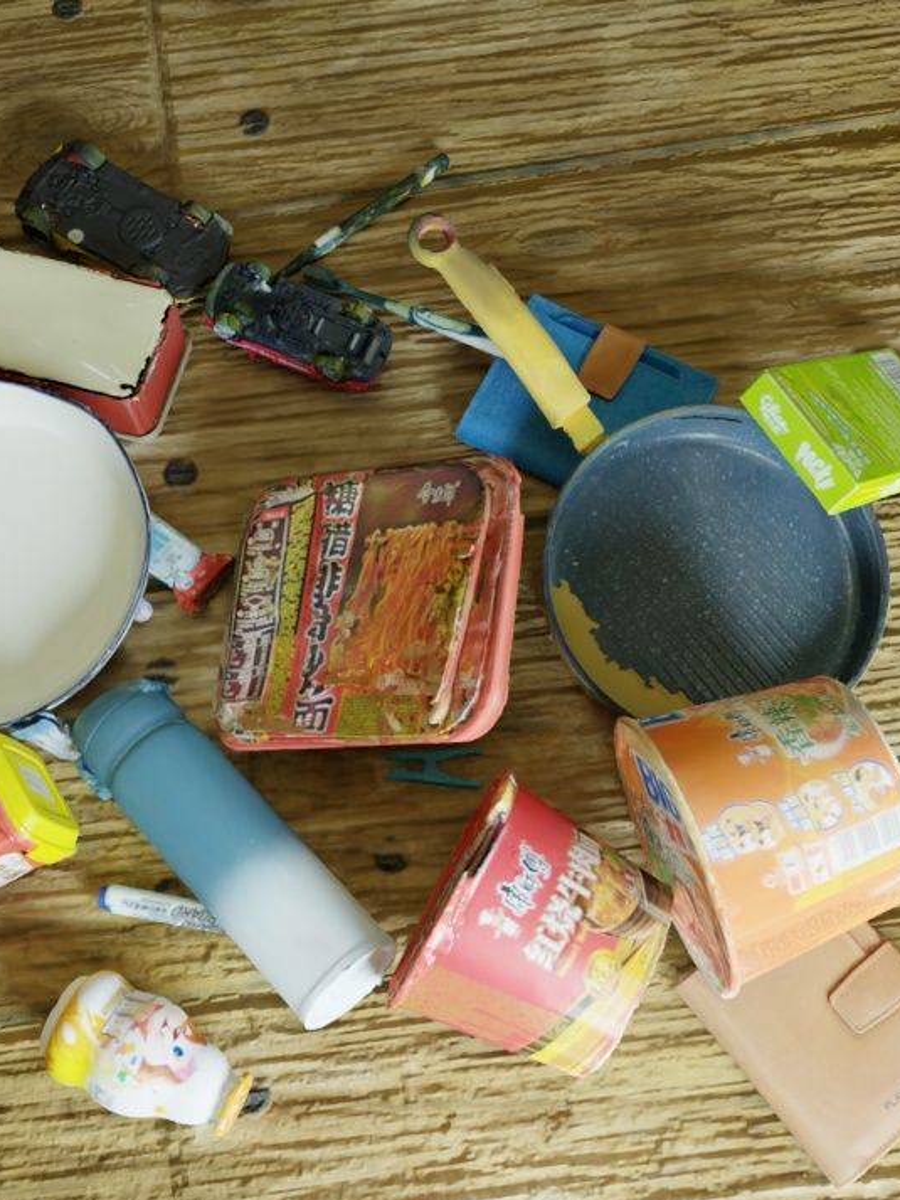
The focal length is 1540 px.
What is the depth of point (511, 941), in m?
0.745
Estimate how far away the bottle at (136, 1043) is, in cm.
81.5
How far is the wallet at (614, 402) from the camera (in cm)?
94.4
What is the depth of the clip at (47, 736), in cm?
88.0
